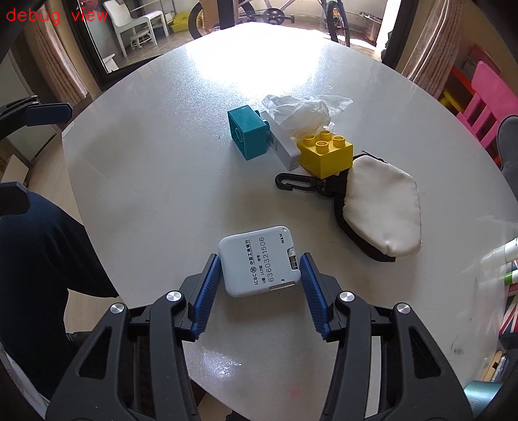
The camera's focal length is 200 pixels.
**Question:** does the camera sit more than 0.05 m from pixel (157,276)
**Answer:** yep

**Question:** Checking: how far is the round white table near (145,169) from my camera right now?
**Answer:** Roughly 0.161 m.

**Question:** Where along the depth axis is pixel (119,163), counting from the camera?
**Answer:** 0.166 m.

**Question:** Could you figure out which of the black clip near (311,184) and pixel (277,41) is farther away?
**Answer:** Probably pixel (277,41).

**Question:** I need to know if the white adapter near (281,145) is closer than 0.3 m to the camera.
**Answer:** yep

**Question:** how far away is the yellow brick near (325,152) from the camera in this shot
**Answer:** It's roughly 0.126 m from the lens.

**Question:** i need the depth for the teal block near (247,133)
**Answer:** The depth is 0.133 m.

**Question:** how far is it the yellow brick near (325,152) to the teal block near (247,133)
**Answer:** Approximately 0.056 m.

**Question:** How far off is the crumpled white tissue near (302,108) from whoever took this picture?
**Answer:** About 0.139 m from the camera.

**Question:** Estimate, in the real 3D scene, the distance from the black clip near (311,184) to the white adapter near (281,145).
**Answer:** The distance is about 0.036 m.

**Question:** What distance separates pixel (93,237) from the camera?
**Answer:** I'd say 0.135 m.

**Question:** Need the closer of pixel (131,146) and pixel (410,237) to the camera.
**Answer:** Pixel (410,237) is closest.

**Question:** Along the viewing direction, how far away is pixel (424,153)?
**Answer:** 0.168 m from the camera.

